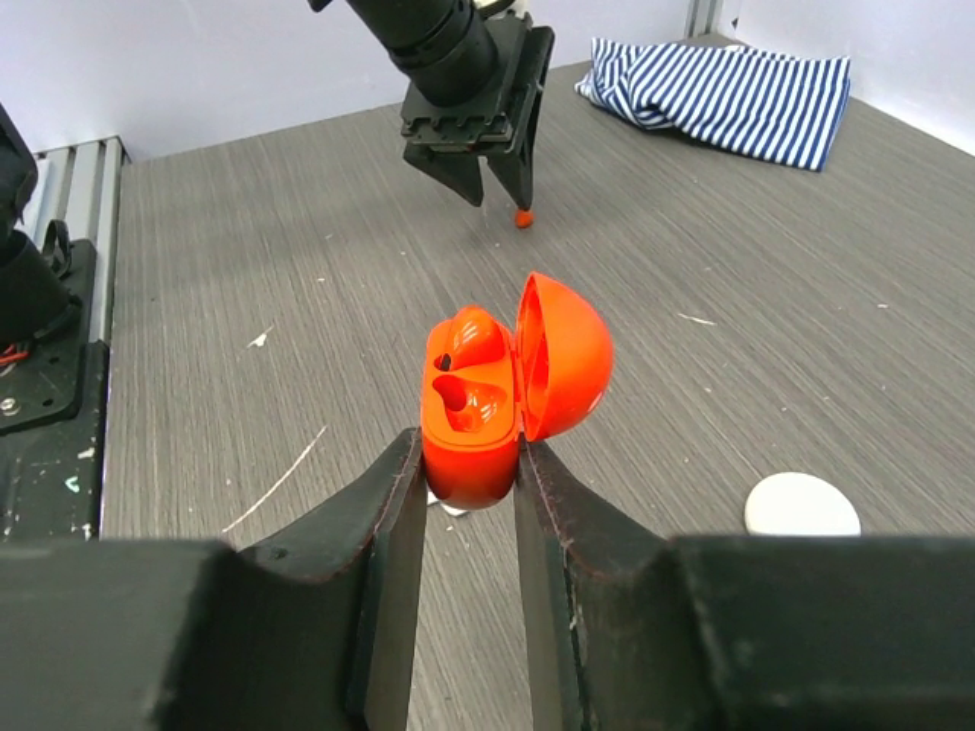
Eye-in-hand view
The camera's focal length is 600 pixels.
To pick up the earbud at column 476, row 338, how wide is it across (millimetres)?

Maybe 13mm.

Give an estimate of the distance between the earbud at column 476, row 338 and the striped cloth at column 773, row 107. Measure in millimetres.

~555mm

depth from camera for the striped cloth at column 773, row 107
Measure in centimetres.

Estimated at 55.3cm.

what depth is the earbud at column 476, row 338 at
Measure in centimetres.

Maybe 13.5cm.

